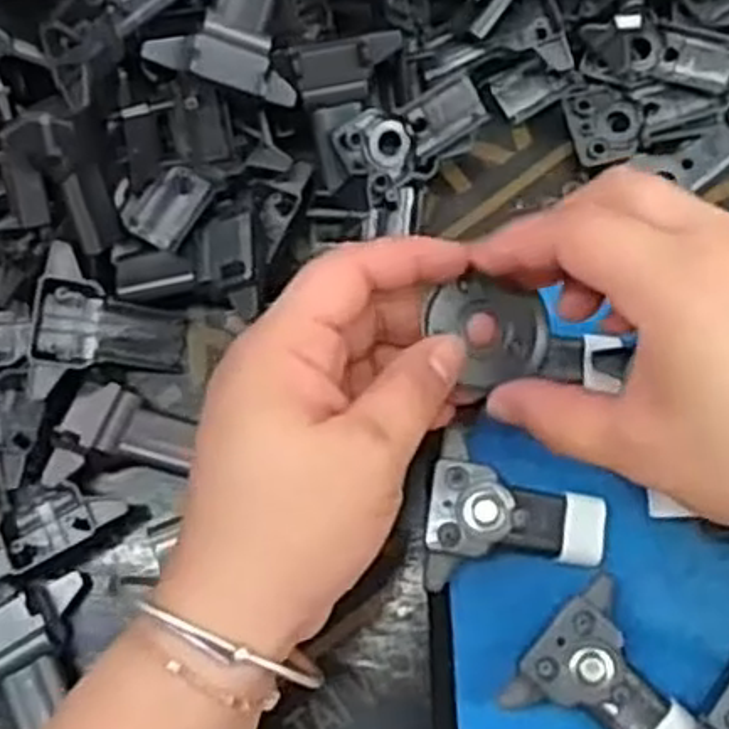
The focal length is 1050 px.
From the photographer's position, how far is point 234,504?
28.1 cm

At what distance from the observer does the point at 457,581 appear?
15.39 inches

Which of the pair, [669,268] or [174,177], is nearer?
[669,268]

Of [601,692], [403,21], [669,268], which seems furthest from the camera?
[403,21]

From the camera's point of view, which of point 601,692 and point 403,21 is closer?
point 601,692

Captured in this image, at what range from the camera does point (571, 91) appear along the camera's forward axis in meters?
0.428

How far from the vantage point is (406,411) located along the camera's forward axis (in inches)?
11.72

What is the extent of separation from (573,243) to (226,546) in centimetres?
12.4

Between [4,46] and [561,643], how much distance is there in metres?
0.287

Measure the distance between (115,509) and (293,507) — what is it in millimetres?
140

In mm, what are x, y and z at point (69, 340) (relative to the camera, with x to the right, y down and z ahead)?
(-112, -9, 405)

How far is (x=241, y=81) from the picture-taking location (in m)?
0.382

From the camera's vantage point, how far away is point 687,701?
375mm

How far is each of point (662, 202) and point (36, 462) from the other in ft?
0.804

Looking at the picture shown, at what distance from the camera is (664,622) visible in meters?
0.384

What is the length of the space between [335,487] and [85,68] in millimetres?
180

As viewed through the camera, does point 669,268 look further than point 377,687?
No

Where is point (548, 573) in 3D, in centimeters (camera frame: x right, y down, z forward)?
(6.7, 7.6, 38.5)

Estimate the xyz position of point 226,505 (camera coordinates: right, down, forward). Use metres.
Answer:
(-0.037, 0.038, 0.282)

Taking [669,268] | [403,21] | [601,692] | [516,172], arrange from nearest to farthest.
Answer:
[669,268] → [601,692] → [403,21] → [516,172]

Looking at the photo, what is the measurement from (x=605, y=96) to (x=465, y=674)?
0.773ft

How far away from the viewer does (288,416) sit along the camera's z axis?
282 millimetres

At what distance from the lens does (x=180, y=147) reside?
0.409 m
